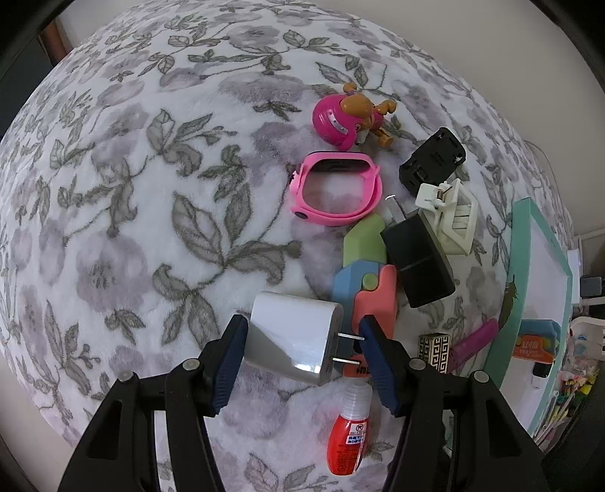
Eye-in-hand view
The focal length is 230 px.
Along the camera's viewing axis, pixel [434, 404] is 5.1 centimetres out.
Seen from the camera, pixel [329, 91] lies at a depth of 16.9 centimetres.
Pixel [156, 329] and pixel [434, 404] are 15.0 centimetres apart.
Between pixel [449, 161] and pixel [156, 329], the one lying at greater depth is pixel [449, 161].
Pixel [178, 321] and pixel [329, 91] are 22.0 centimetres apart.
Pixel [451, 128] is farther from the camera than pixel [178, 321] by 6.4 centimetres.
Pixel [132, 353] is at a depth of 11.7 centimetres.
